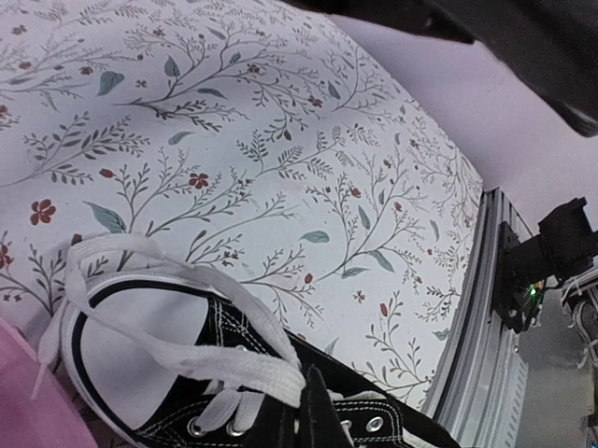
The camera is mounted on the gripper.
the spot at [161, 402] vs the spot at [285, 156] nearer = spot at [161, 402]
distance the spot at [491, 179] to the spot at [109, 187] (centimeters) = 62.1
depth order the spot at [58, 384] vs the spot at [335, 165] - farther = spot at [335, 165]
the spot at [491, 179] observed depth (centimeters) = 54.0
